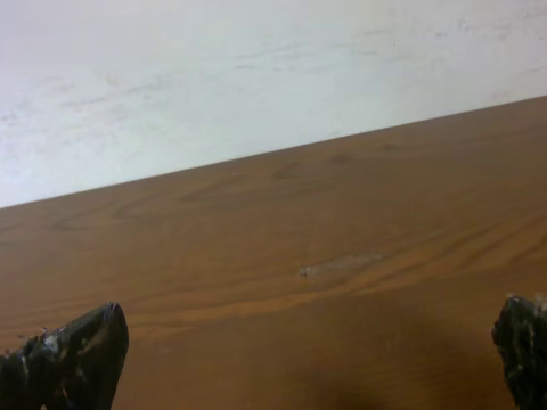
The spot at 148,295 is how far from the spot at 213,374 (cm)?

12.9 centimeters.

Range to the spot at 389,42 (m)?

0.537 meters.

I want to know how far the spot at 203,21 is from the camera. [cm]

52.4 centimeters.

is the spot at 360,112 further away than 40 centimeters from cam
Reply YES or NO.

YES.

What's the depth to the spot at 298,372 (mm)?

266 millimeters.

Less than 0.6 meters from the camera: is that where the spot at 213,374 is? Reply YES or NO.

YES.

